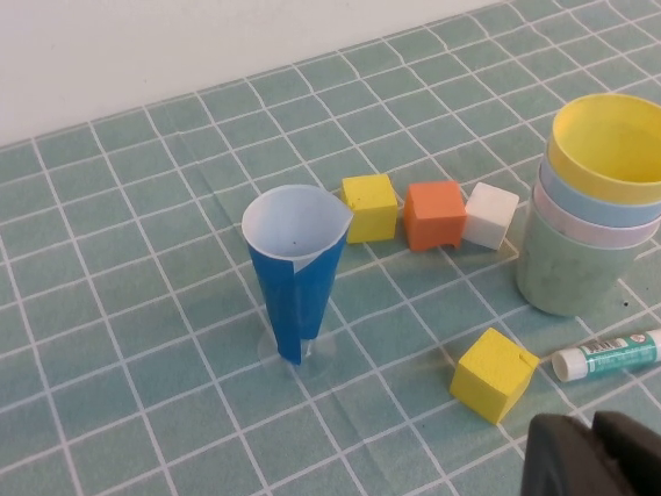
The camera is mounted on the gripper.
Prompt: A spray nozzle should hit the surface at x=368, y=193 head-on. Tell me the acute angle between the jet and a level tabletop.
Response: 89°

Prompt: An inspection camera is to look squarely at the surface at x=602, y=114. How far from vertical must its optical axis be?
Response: 79°

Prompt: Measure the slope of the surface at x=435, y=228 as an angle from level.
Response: 87°

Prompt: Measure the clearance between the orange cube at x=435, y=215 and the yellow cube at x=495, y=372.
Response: 95 mm

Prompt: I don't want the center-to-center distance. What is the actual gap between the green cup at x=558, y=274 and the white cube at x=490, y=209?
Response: 30 mm

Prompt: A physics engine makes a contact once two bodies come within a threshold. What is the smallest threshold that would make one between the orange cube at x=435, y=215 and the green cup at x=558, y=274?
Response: 42 mm

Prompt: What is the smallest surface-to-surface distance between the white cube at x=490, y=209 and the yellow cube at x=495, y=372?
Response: 98 mm

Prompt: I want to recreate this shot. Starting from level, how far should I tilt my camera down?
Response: 48°

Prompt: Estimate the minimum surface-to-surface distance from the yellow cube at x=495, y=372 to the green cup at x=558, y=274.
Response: 49 mm

